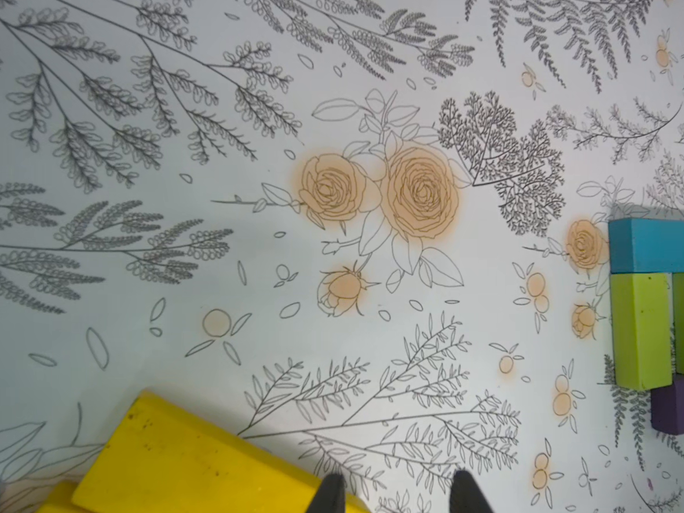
L/R offset from the gripper to the light blue block at <654, 246> = 149 mm to the right
the long yellow block at <179, 480> left-right relation to gripper = left
the light blue block at <654, 246> distance to camera = 222 mm
forward distance from the gripper tips along the gripper's axis to the long yellow block at <179, 480> = 17 mm
